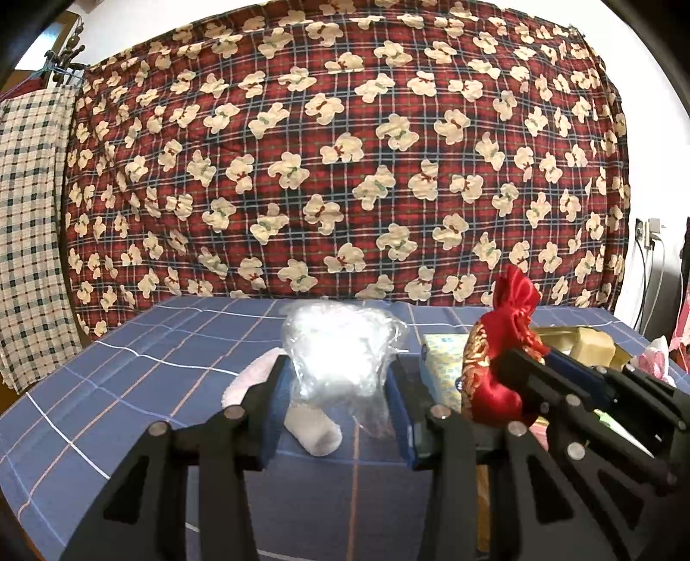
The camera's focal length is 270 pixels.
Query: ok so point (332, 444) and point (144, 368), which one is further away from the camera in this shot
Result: point (144, 368)
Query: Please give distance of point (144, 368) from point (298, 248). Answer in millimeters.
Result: 336 mm
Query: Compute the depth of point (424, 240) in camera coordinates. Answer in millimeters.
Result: 472 mm
